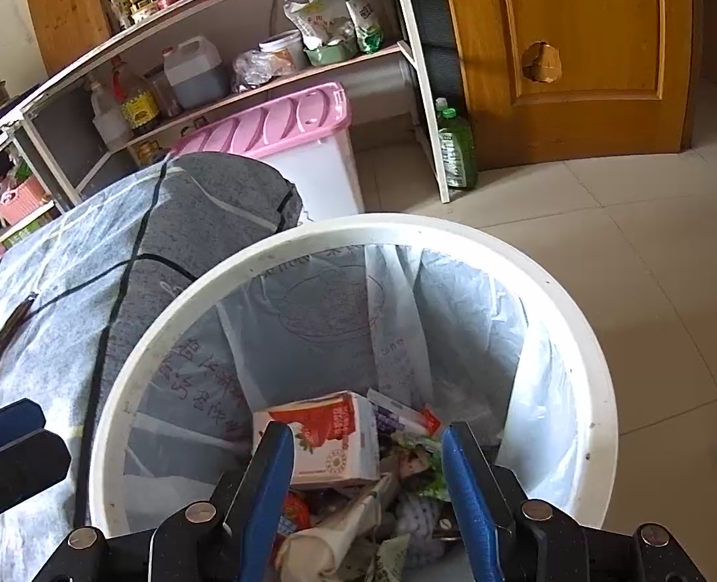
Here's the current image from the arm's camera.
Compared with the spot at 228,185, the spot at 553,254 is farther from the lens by 42.5 cm.
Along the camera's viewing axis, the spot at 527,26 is 83.6 cm out.
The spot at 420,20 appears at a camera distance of 92.9 cm.
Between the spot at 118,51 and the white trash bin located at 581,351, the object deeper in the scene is the spot at 118,51.
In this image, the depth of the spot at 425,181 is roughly 118.5 cm.
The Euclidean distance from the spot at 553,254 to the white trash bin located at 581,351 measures 82.3 cm.
